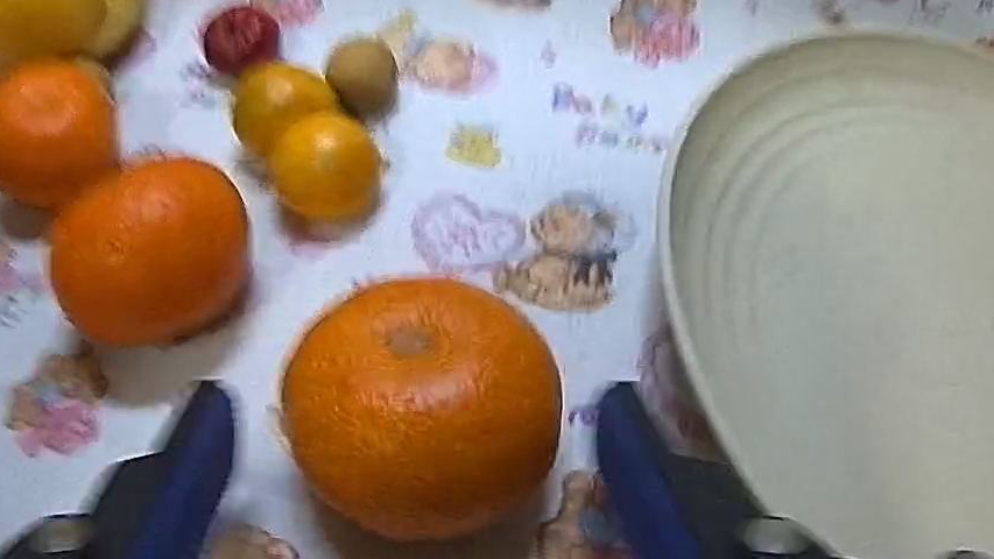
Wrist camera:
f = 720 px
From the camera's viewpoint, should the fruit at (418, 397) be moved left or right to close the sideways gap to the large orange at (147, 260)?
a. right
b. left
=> b
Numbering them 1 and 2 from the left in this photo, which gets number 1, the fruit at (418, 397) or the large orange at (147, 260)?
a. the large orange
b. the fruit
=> a
